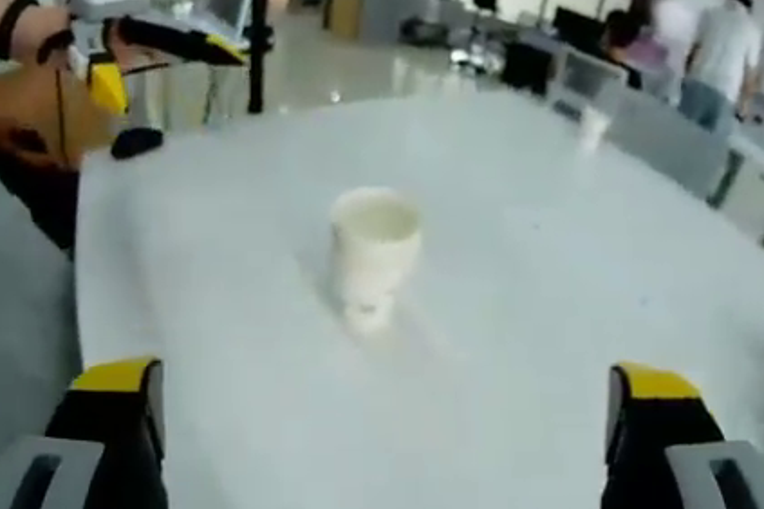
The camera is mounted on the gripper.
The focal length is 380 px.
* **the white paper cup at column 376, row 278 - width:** 3 in
